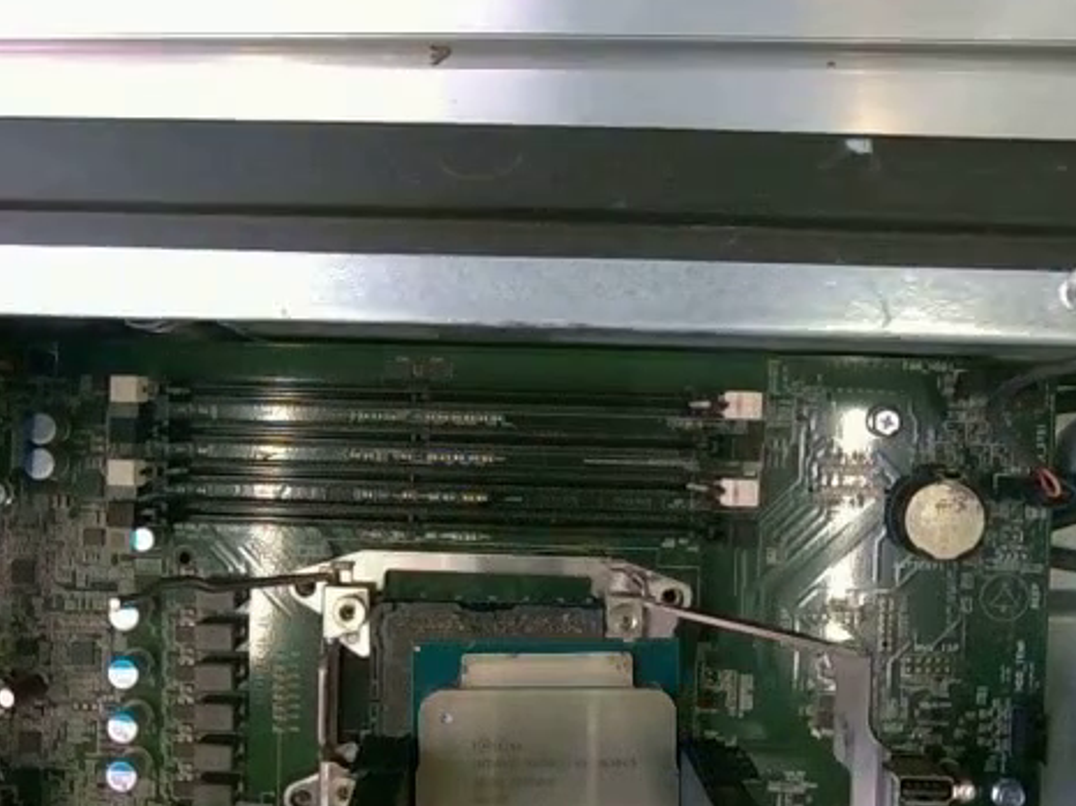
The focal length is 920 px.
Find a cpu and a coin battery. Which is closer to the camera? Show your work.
Cpu: pixel (546, 804), depth: about 14.6 cm
Coin battery: pixel (938, 518), depth: about 22.8 cm
Depths: 14.6 < 22.8
Closer: cpu
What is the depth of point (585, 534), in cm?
23.6
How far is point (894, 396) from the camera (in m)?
0.23
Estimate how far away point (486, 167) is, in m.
0.08
